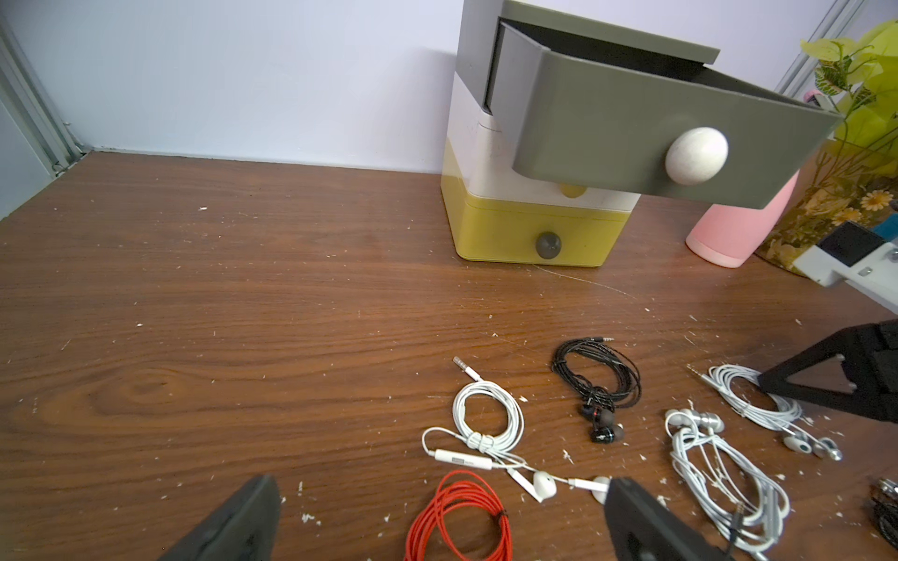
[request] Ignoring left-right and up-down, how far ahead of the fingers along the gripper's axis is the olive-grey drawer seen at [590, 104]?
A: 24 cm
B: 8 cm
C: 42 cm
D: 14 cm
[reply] D
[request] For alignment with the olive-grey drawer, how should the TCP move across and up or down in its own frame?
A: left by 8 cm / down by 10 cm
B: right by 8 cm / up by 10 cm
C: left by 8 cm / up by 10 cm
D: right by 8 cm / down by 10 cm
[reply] B
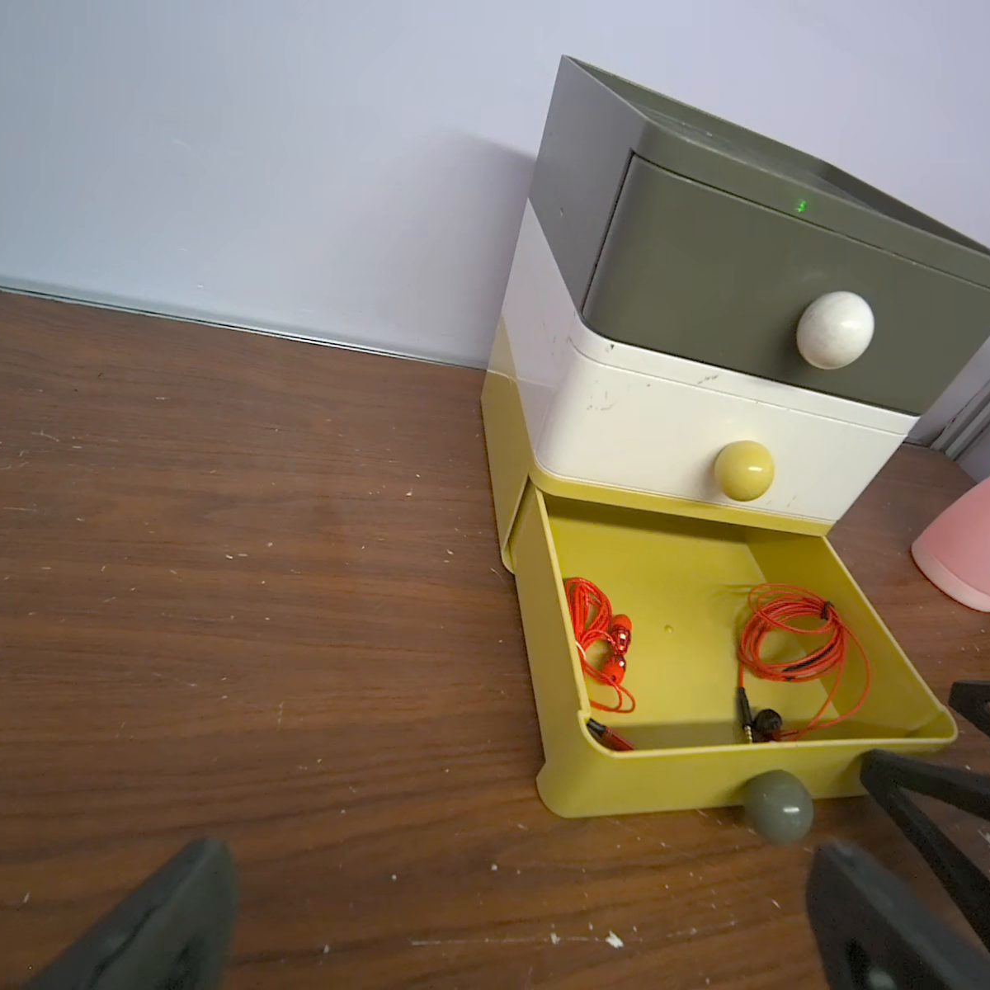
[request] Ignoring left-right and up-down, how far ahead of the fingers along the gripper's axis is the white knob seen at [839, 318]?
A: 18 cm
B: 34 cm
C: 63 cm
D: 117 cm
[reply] A
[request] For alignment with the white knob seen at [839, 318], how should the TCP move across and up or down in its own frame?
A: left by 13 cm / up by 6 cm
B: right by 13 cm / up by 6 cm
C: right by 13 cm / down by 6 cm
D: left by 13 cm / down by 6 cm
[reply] B
